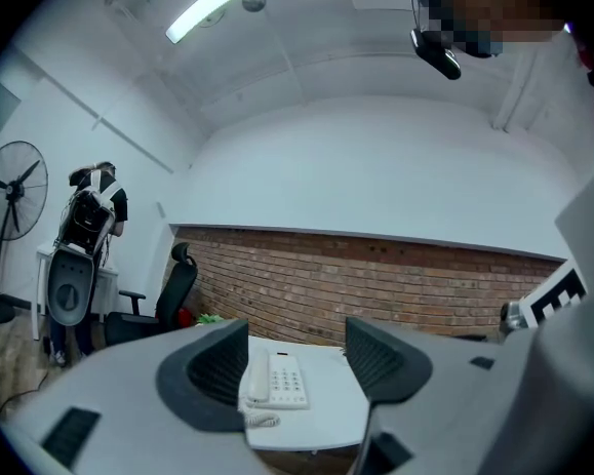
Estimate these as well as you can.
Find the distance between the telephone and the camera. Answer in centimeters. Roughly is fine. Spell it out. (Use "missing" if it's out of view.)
Thirty-three centimetres
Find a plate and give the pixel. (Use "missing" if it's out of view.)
missing
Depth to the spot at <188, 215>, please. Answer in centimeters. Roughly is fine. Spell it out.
One hundred fifty-three centimetres
